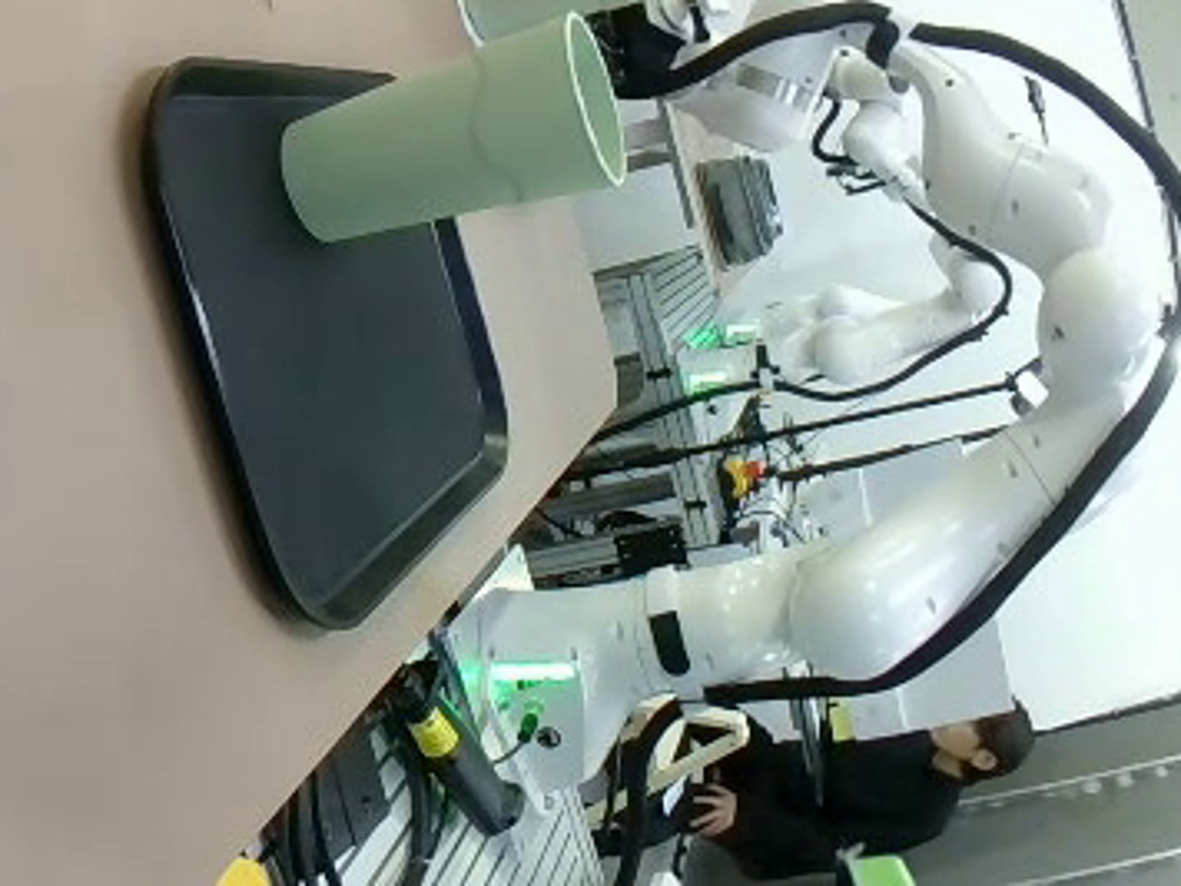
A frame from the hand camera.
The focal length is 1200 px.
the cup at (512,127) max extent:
16.3cm.
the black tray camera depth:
61.9cm.
